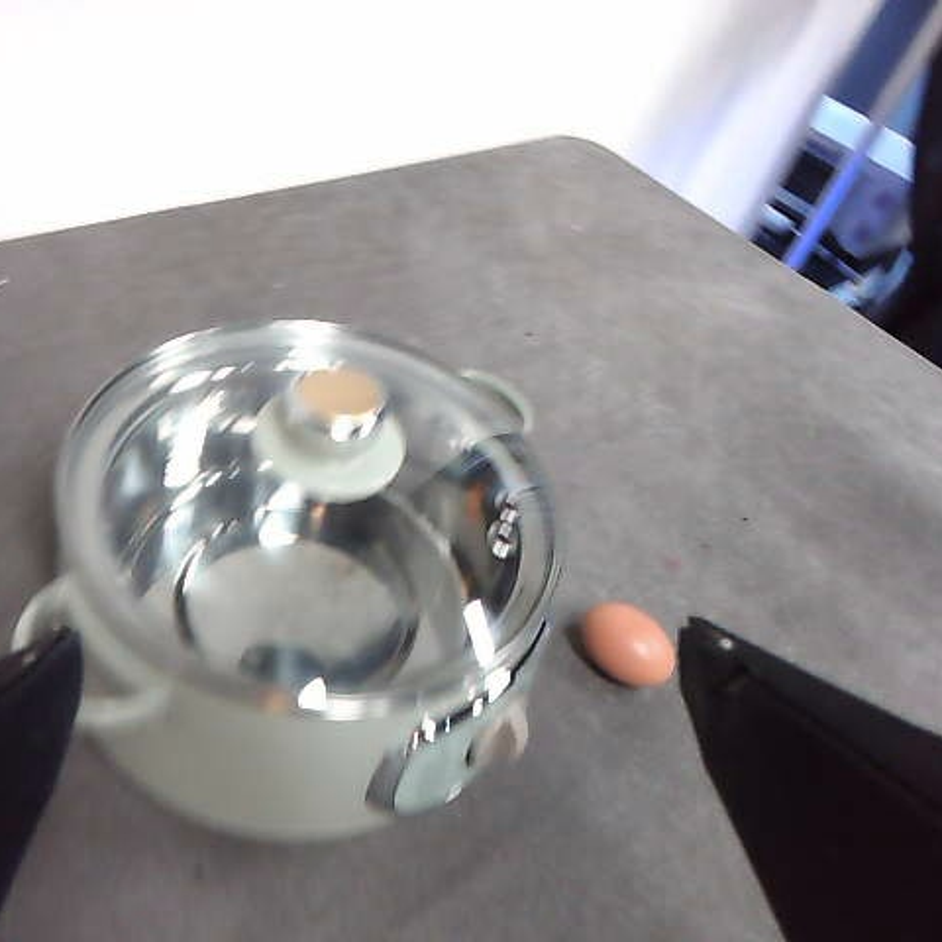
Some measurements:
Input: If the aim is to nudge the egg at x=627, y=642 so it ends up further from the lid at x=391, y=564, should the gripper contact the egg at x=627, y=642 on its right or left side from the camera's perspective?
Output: left
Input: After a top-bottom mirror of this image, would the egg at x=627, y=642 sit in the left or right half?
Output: right
